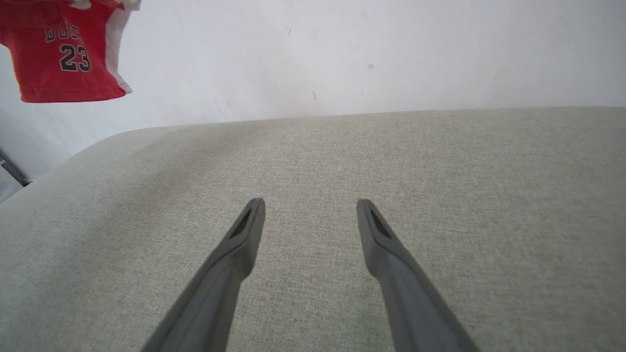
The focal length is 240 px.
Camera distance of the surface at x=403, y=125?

Relative to the camera, the surface at x=403, y=125 sits at a depth of 0.330 m.

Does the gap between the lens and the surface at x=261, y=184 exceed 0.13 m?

Yes.

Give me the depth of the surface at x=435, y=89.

The camera sees the surface at x=435, y=89 at a depth of 0.467 m.

